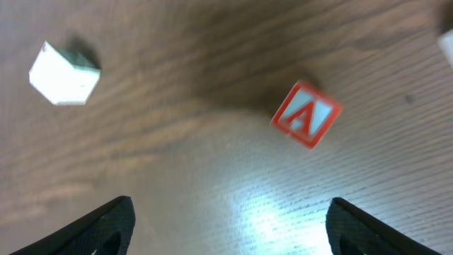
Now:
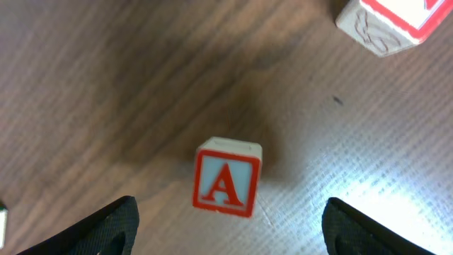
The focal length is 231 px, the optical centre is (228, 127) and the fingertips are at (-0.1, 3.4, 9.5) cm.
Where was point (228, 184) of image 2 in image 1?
[308, 117]
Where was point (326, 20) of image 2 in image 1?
[432, 32]
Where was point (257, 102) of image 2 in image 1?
[345, 73]
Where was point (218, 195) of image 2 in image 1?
[295, 123]
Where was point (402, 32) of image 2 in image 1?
out of view
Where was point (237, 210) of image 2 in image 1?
[304, 139]
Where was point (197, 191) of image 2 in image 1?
[282, 112]
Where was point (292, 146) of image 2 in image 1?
[354, 117]
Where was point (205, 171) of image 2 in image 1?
[295, 100]
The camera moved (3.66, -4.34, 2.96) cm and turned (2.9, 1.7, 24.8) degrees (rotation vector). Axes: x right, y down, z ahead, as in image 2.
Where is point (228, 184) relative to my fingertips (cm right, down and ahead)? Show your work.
In image 1: (308, 117)
Lens distortion: small
With the camera's turn undone = (308, 117) rotated by (-2.9, -1.7, -24.8) degrees = (291, 98)
Shift in y = 98 - 184 = -86 px
Pixels from centre = 98 - 127 = -29 px
Depth = (focal length * move down - pixels from centre * move ahead) / shift = (231 * (-4.34) - (-29) * 2.96) / (-86) = (-1002.54 - (-85.84)) / (-86) = -916.7 / (-86) = 10.7 cm
Right of the camera = (x - centre x) * depth / focal length = (228 - 228) * 10.7 / 231 = 0.0 cm
Down from the camera = (y - centre y) * depth / focal length = (184 - 127) * 10.7 / 231 = 2.6 cm
Offset = (right, down, depth) - fingertips = (0.0, 2.6, 10.7) - (-0.1, 3.4, 9.5) = (0.1, -0.8, 1.2) cm
Between the fingers? maybe
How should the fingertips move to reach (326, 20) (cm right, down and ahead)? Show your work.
In image 1: (432, 32)
Lens distortion: small
With the camera's turn undone = (432, 32) rotated by (-2.9, -1.7, -24.8) degrees = (362, -24)
Shift in y = -24 - 20 = -44 px
Pixels from centre = -24 - 127 = -151 px
Depth = (focal length * move down - pixels from centre * move ahead) / shift = (231 * (-4.34) - (-151) * 2.96) / (-44) = (-1002.54 - (-446.96)) / (-44) = -555.58 / (-44) = 12.6 cm
Right of the camera = (x - centre x) * depth / focal length = (326 - 228) * 12.6 / 231 = 5.3 cm
Down from the camera = (y - centre y) * depth / focal length = (20 - 127) * 12.6 / 231 = -5.8 cm
Offset = (right, down, depth) - fingertips = (5.3, -5.8, 12.6) - (-0.1, 3.4, 9.5) = (5.4, -9.2, 3.1) cm
Between the fingers? no
